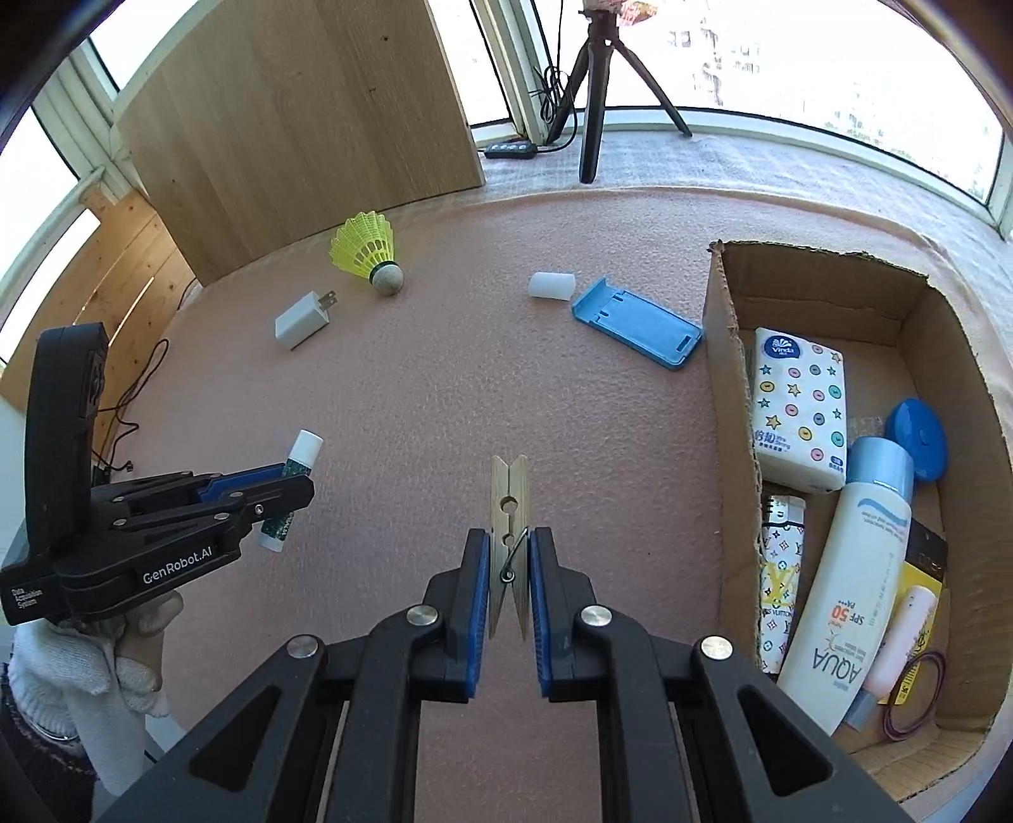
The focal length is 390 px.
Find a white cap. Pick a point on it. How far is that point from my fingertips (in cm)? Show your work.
Where the fingertips would meet: at (511, 546), depth ≈ 12.9 cm
White cap: at (553, 285), depth ≈ 24.3 cm
Ahead = object depth - fingertip depth = 24.3 - 12.9 = 11.4 cm
Right of the fingertips ≈ 2.8 cm
Down from the fingertips ≈ -13.8 cm
Total distance = sqrt(ahead^2 + right^2 + down^2) = sqrt(11.4^2 + 2.8^2 + (-13.8)^2) = 18.1 cm
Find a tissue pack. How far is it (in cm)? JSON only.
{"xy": [801, 412], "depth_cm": 13.7}
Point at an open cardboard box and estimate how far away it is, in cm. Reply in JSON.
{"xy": [727, 379], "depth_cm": 14.9}
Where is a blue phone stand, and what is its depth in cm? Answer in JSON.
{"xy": [636, 323], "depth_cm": 22.0}
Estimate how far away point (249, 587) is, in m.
0.213
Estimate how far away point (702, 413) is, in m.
0.189
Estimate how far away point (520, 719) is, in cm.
14.6
